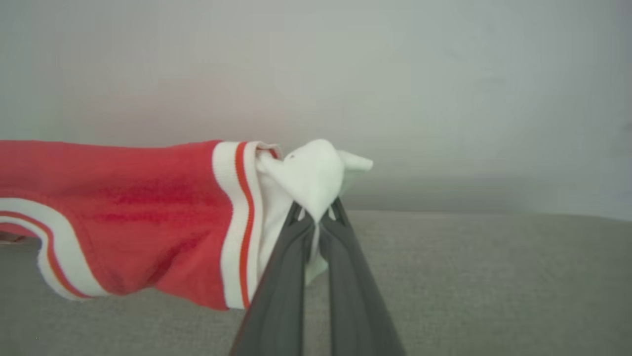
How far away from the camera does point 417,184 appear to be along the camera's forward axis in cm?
36.9

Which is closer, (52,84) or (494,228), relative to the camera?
(494,228)

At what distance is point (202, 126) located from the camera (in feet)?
1.02

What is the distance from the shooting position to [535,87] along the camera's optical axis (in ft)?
0.84

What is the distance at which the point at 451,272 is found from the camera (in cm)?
18.5

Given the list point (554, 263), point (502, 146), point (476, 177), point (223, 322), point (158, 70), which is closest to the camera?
point (223, 322)

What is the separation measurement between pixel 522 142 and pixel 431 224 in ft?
0.70

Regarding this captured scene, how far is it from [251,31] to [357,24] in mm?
101

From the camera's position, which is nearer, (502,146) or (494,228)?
(494,228)

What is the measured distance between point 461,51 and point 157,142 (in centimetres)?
38.7

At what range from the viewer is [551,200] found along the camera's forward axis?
0.39m

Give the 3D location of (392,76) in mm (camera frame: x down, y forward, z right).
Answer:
(-105, 257, 83)

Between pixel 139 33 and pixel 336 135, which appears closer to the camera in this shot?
pixel 139 33

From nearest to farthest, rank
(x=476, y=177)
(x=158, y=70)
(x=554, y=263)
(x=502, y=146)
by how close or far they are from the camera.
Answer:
(x=554, y=263) < (x=158, y=70) < (x=502, y=146) < (x=476, y=177)

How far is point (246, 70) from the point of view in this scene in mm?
256

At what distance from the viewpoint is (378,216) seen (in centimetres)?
22.9

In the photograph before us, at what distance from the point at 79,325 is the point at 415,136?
37.6 cm

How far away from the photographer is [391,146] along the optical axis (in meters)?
0.33

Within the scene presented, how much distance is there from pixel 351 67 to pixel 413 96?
0.259 ft

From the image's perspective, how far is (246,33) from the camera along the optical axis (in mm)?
230

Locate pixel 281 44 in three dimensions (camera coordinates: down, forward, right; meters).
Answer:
(-0.128, 0.236, -0.033)

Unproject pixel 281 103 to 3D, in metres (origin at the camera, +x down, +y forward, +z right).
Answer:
(-0.085, 0.284, -0.040)

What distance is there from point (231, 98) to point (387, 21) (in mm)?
183
